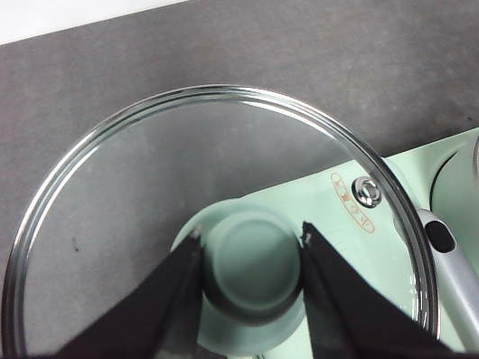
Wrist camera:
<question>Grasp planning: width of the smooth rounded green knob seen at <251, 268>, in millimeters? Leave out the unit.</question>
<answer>25</answer>
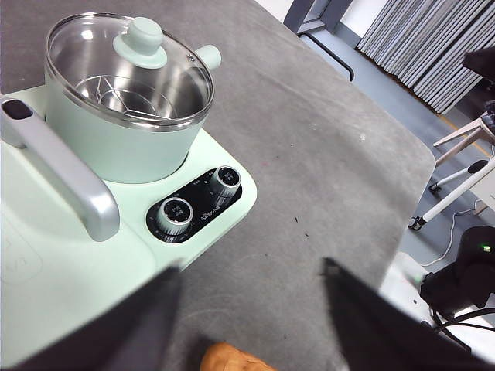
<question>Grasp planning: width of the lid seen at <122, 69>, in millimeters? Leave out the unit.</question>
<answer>99</answer>
